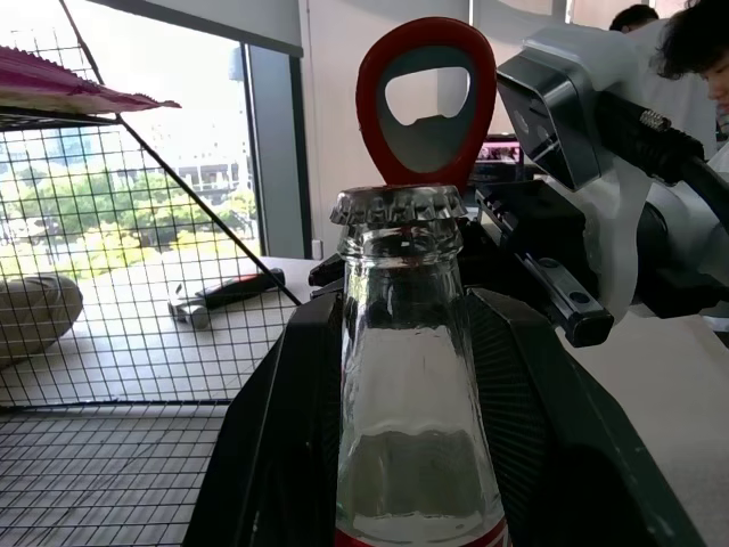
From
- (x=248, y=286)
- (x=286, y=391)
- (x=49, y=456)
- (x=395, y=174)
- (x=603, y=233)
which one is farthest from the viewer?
(x=248, y=286)

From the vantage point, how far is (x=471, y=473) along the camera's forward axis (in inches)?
3.59

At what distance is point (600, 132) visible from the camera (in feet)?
0.451

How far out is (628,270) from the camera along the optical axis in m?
0.157

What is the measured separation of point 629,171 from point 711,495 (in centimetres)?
18.8

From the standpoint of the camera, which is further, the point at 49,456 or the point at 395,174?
the point at 49,456

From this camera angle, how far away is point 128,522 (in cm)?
23.0

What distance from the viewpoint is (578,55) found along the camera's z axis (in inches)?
5.16

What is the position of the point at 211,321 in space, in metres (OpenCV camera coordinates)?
(-0.168, 0.051, 0.499)

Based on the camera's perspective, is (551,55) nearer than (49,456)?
Yes

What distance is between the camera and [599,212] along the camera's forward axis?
157 mm

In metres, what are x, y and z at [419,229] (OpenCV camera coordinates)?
(0.011, -0.009, 0.089)

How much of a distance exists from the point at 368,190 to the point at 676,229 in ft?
0.498

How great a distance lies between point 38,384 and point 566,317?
40.7 centimetres

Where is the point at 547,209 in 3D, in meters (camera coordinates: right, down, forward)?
(0.066, -0.024, 0.162)

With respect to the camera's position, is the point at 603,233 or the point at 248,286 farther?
the point at 248,286

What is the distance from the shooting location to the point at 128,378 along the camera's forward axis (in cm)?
37.3

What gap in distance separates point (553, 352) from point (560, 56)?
0.109 meters

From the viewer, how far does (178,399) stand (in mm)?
339

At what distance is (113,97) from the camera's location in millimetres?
206

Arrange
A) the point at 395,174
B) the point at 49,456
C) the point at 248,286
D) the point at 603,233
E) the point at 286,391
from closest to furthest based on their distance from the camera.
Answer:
1. the point at 286,391
2. the point at 395,174
3. the point at 603,233
4. the point at 49,456
5. the point at 248,286

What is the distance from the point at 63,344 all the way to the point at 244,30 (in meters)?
0.676

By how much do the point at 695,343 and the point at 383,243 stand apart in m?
0.397
